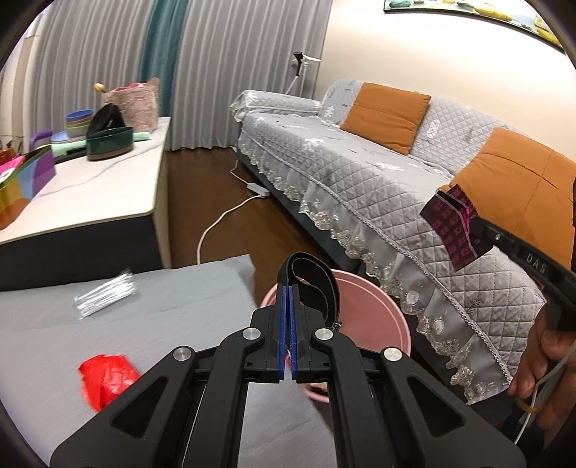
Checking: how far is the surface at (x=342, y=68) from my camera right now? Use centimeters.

155.1 centimeters.

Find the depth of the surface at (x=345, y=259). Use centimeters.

72.3 centimeters.

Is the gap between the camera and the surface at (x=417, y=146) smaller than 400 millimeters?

Nope.

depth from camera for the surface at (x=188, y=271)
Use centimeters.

29.9 centimeters.

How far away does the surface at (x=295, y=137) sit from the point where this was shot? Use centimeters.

87.0 centimeters.

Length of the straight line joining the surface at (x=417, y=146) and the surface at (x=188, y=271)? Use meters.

1.234 meters.

